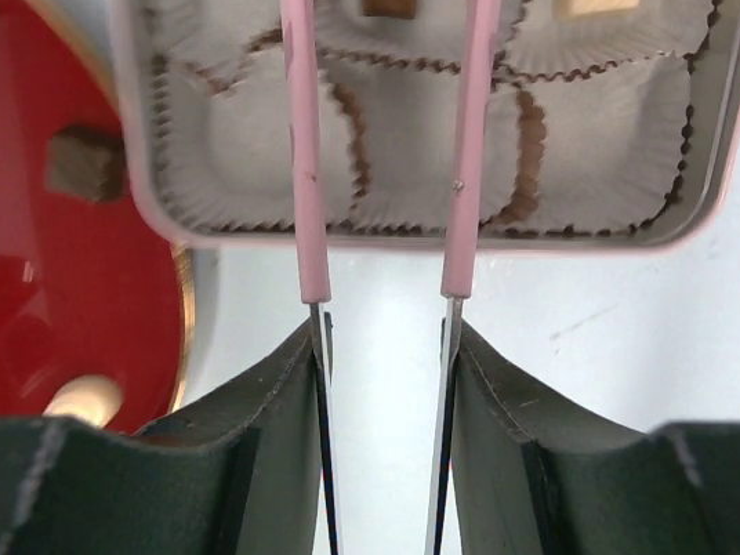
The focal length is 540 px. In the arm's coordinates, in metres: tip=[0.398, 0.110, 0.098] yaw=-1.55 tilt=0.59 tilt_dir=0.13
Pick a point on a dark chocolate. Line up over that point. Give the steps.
Dark chocolate: pixel (84, 156)
Spot straight below the gripper: (403, 243)
Error right in the image ≈ -0.122 m
Error up in the image ≈ 0.040 m
Image right, in the arm's axes = (cos(yaw), sin(yaw)) = (cos(-1.55), sin(-1.55)) = (0.021, -1.000)
Image up, in the arm's axes = (-sin(yaw), cos(yaw)) = (1.000, 0.021)
Move = error right · image right + error up · image up = -0.122 · (0.021, -1.000) + 0.040 · (1.000, 0.021) = (0.037, 0.123) m
Target = tip + move = (0.398, 0.110) + (0.037, 0.123) = (0.435, 0.233) m
Length of the move = √(0.037² + 0.123²) = 0.128 m
Lined up already (within 0.02 m)? 0.128 ≥ 0.02, so no
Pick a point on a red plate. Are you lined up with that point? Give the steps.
Red plate: pixel (62, 290)
Spot straight below the gripper: (403, 243)
Error right in the image ≈ -0.157 m
Error up in the image ≈ -0.023 m
Image right, in the arm's axes = (cos(yaw), sin(yaw)) = (cos(-1.55), sin(-1.55)) = (0.021, -1.000)
Image up, in the arm's axes = (-sin(yaw), cos(yaw)) = (1.000, 0.021)
Move = error right · image right + error up · image up = -0.157 · (0.021, -1.000) + (-0.023) · (1.000, 0.021) = (-0.026, 0.157) m
Target = tip + move = (0.398, 0.110) + (-0.026, 0.157) = (0.372, 0.267) m
Length of the move = √((-0.026)² + 0.157²) = 0.159 m
Lined up (within 0.02 m)? 0.159 ≥ 0.02, so no
